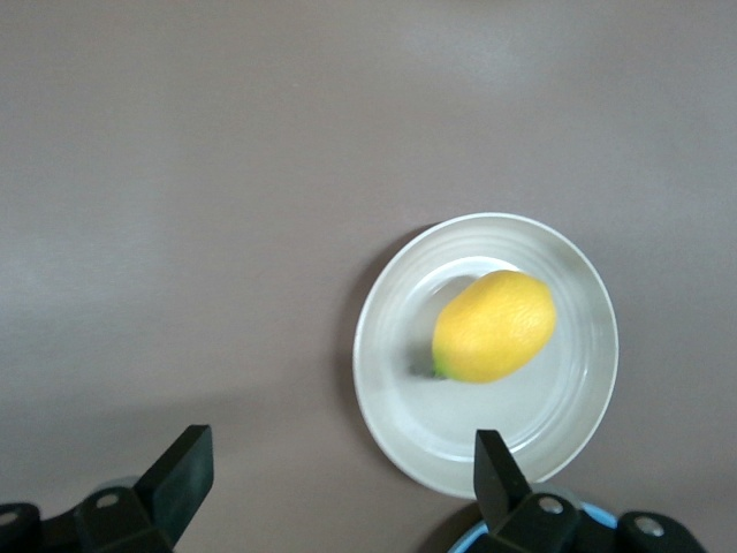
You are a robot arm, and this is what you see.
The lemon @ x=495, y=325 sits 0.27 m from the camera.
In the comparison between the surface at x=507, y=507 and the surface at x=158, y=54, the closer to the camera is the surface at x=507, y=507.
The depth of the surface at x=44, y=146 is 0.27 m.
